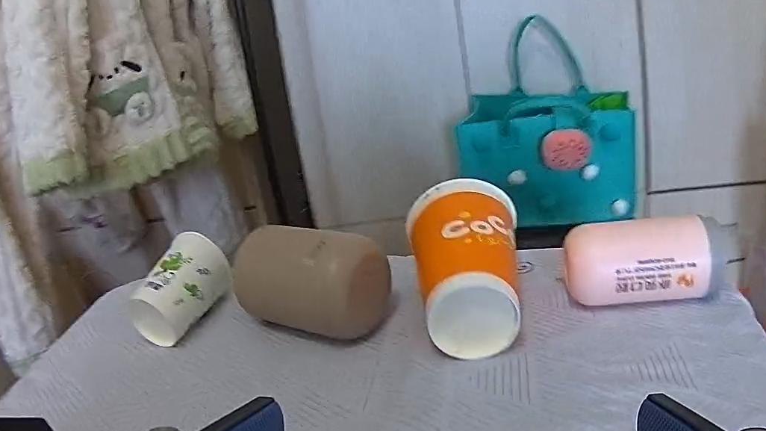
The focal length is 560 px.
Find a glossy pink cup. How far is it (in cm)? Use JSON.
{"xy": [640, 259], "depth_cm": 37.0}
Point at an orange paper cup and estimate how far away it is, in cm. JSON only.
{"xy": [470, 267], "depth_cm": 34.9}
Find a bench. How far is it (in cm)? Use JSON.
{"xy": [452, 427], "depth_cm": 30.2}
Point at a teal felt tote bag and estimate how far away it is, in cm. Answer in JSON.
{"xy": [549, 162], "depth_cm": 85.8}
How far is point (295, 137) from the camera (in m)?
1.076
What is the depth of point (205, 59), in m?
0.927
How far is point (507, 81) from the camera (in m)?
1.020
